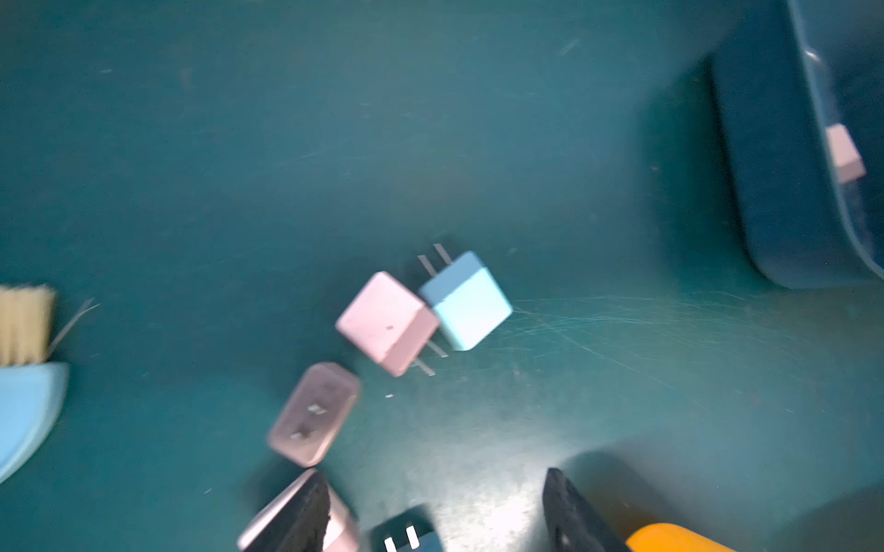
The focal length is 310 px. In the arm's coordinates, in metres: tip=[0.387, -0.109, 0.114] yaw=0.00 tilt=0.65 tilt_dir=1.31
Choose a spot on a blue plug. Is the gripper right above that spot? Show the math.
Blue plug: pixel (466, 301)
Where the gripper would land: (407, 407)
Offset right in the image ≈ 0.032 m
Offset up in the image ≈ 0.058 m
Image right, in the arm's axes = (cos(yaw), sin(yaw)) = (cos(0.00), sin(0.00)) = (1.000, 0.000)
Image up, in the arm's axes = (-sin(yaw), cos(yaw)) = (0.000, 1.000)
Move = offset right × image right + offset up × image up = 0.032 × (1.000, 0.000) + 0.058 × (0.000, 1.000) = (0.032, 0.058) m
Target = tip + move = (0.387, -0.109) + (0.032, 0.058) = (0.419, -0.051) m
Distance to move = √(0.032² + 0.058²) = 0.066 m
Lined up (within 0.02 m)? 0.066 ≥ 0.02, so no
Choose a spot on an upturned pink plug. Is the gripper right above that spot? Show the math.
Upturned pink plug: pixel (313, 413)
Where the gripper would land: (407, 407)
Offset right in the image ≈ -0.047 m
Offset up in the image ≈ 0.006 m
Image right, in the arm's axes = (cos(yaw), sin(yaw)) = (cos(0.00), sin(0.00)) = (1.000, 0.000)
Image up, in the arm's axes = (-sin(yaw), cos(yaw)) = (0.000, 1.000)
Move = offset right × image right + offset up × image up = -0.047 × (1.000, 0.000) + 0.006 × (0.000, 1.000) = (-0.047, 0.006) m
Target = tip + move = (0.387, -0.109) + (-0.047, 0.006) = (0.340, -0.103) m
Distance to move = √((-0.047)² + 0.006²) = 0.047 m
Lined up (within 0.02 m)? 0.047 ≥ 0.02, so no
